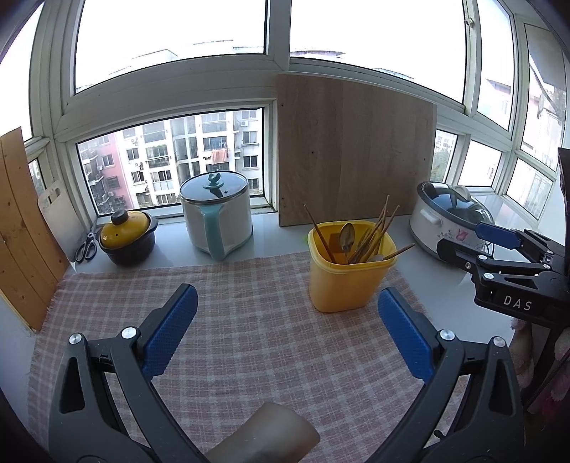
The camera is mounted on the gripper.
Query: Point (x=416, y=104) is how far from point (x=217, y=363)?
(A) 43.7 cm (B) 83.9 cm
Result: (B) 83.9 cm
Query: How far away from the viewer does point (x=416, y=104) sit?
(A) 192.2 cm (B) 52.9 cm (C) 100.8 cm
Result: (B) 52.9 cm
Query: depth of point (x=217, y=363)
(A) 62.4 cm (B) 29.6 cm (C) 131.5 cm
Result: (B) 29.6 cm
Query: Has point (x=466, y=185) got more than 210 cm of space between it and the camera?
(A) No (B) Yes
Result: (A) No
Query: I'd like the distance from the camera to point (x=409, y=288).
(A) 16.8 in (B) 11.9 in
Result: (A) 16.8 in
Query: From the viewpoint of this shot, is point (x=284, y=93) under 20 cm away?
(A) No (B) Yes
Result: (A) No
